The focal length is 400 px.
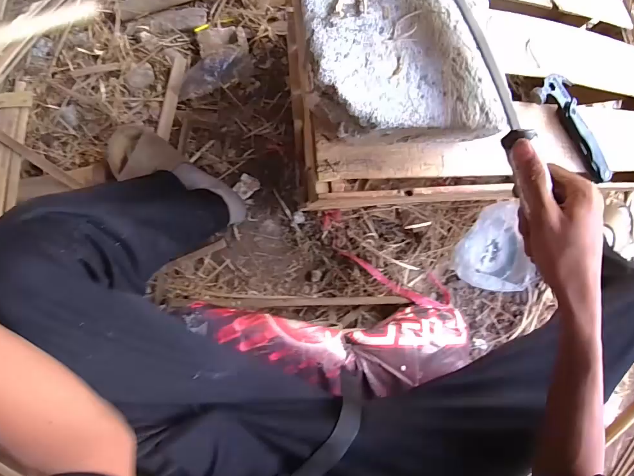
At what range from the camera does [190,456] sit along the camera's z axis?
307mm

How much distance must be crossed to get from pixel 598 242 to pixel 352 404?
273 mm

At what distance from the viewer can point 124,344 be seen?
27.8 centimetres

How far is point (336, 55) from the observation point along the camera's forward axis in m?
0.309

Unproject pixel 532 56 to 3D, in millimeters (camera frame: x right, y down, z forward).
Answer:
(293, -232, 424)

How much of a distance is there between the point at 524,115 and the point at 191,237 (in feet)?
1.523

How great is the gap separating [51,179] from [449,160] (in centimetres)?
69.5

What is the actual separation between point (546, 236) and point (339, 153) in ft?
0.722

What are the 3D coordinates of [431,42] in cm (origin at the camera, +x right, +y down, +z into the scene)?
(10.9, -17.5, 31.6)

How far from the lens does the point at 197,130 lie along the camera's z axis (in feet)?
2.369

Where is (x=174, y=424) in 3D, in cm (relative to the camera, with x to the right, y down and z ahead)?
(-12.1, 16.7, 30.4)

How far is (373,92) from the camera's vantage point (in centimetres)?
31.0

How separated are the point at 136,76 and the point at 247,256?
1.409 feet

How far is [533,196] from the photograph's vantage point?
27.7 centimetres

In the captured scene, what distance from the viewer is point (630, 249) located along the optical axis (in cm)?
82.5

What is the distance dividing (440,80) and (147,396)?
37.2 centimetres

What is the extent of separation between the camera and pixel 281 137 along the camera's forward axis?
72.4cm

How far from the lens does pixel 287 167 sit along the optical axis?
730 mm
